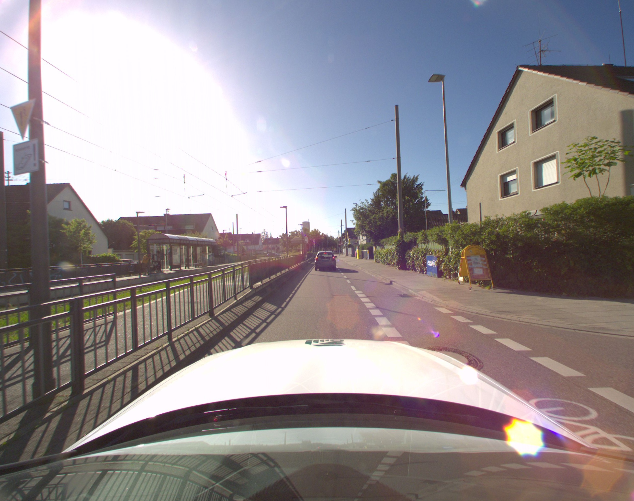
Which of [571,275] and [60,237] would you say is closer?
[571,275]

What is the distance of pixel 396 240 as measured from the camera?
15836mm

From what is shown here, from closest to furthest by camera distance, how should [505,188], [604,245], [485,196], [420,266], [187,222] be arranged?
[604,245] < [420,266] < [505,188] < [485,196] < [187,222]

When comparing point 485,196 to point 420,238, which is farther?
point 485,196

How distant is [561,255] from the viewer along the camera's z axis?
264 inches

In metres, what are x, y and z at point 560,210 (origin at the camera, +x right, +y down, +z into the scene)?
(6.76, -1.08, 6.71)

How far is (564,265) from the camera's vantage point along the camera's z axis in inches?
264

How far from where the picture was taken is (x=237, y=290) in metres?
7.77

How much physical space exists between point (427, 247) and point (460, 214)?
2073 cm

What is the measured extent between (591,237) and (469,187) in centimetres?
1114

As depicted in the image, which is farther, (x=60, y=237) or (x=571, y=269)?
(x=60, y=237)

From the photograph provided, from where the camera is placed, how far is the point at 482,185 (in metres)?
15.4

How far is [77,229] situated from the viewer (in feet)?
63.1

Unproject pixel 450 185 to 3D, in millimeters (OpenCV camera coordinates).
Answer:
(5540, -2691, 10164)

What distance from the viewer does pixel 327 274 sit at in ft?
49.1

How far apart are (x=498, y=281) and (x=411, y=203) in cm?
1479

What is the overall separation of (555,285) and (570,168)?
4800mm

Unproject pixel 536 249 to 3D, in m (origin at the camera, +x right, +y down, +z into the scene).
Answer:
(6.49, 0.00, 7.15)

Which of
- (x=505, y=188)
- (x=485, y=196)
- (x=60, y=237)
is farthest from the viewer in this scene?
(x=60, y=237)

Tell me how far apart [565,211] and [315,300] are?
734cm

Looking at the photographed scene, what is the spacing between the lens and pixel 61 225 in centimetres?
2174

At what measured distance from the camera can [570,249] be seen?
6629 mm

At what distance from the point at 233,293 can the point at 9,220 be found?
1013 inches
